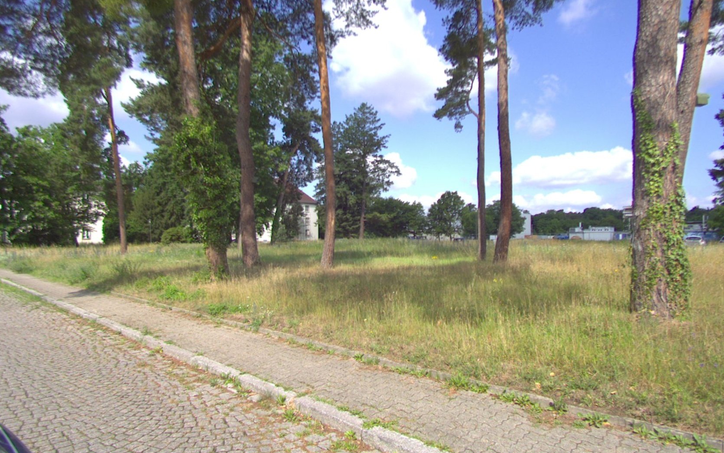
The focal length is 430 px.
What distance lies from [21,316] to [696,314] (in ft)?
38.3

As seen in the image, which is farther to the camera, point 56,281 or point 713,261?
point 713,261

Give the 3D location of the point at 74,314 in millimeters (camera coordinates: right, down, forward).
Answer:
(-6225, 1844, 9267)

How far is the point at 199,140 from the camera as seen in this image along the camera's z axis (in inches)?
454

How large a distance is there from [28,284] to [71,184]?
50.5m

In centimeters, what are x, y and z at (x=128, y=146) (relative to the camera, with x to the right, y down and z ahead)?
(-2154, -714, 3957)

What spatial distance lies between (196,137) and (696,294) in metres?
10.3

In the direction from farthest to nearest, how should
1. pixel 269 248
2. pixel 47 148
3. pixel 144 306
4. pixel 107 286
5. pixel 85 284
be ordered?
1. pixel 47 148
2. pixel 269 248
3. pixel 85 284
4. pixel 107 286
5. pixel 144 306

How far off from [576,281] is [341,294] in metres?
5.36

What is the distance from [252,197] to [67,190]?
53.4m

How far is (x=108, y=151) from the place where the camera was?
1509 inches

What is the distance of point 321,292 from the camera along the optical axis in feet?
29.6

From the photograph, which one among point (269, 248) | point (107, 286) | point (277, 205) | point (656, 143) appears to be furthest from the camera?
point (277, 205)

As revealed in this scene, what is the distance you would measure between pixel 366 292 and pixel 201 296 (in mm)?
3637

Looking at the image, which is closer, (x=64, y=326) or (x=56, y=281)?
(x=64, y=326)

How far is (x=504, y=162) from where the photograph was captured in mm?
16993

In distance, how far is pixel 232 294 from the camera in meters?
9.22

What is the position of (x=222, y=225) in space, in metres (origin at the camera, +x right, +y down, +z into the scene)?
(-3.84, -0.01, 11.84)

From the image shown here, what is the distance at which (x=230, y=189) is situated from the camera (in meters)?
12.1

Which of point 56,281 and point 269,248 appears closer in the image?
point 56,281

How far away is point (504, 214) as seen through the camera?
17227 mm

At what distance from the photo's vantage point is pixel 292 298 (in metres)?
8.57

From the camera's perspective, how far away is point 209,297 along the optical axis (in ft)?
30.4
